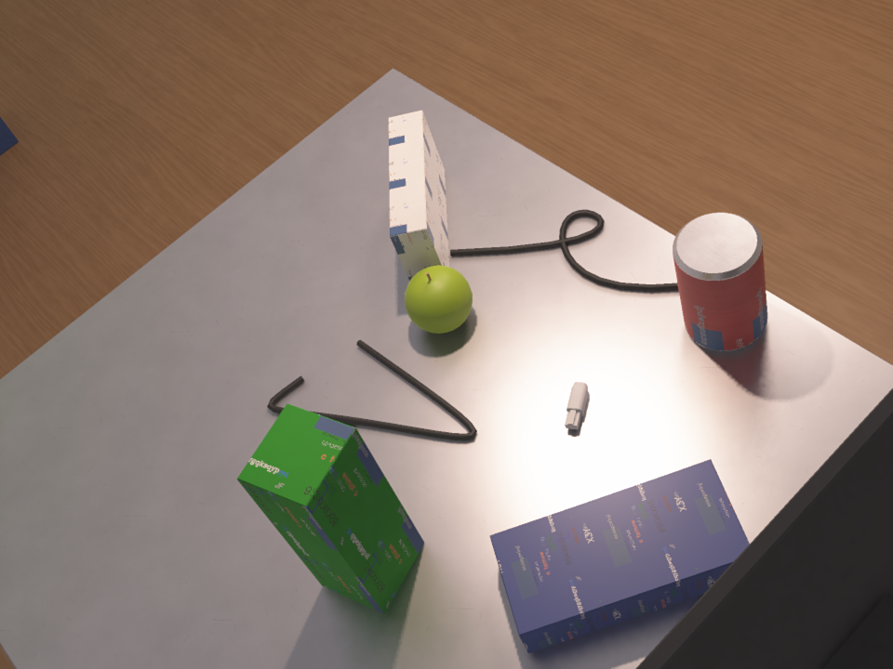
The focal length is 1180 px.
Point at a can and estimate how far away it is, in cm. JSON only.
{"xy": [721, 281], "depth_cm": 97.0}
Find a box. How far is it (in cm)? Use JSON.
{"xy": [619, 556], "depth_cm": 92.2}
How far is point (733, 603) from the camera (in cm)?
45.3
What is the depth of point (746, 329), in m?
1.03
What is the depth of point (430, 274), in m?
1.12
